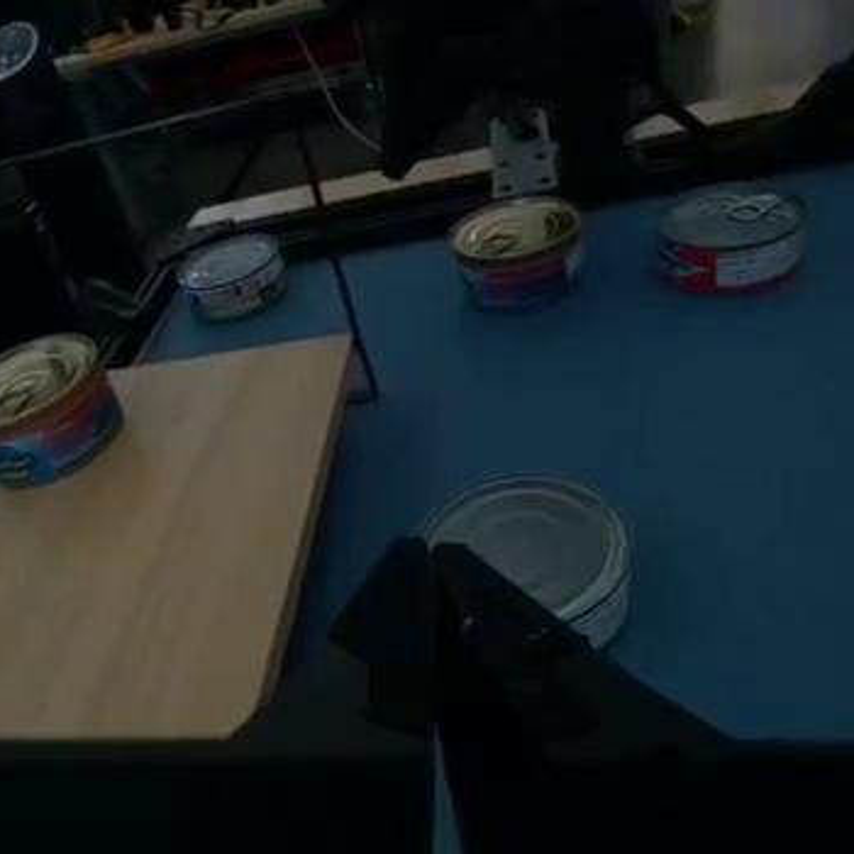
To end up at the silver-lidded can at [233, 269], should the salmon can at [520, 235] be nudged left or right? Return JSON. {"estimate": "left"}
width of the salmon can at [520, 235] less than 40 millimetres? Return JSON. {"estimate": false}
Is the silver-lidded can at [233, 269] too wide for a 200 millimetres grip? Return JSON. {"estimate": false}
